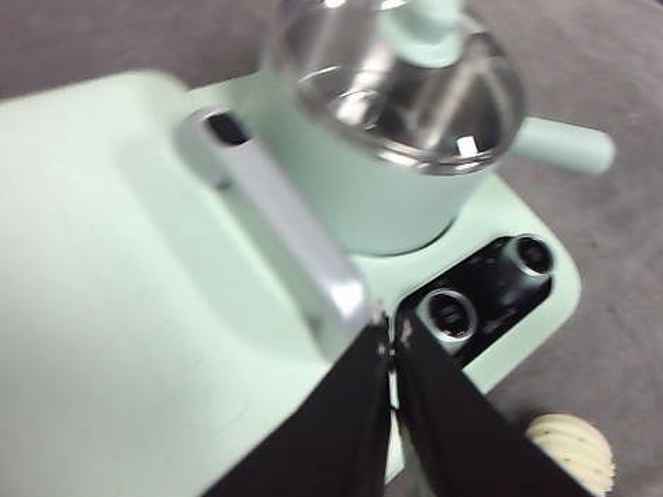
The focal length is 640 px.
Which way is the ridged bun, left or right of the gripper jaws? right
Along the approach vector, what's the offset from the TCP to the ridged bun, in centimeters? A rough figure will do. 20 cm
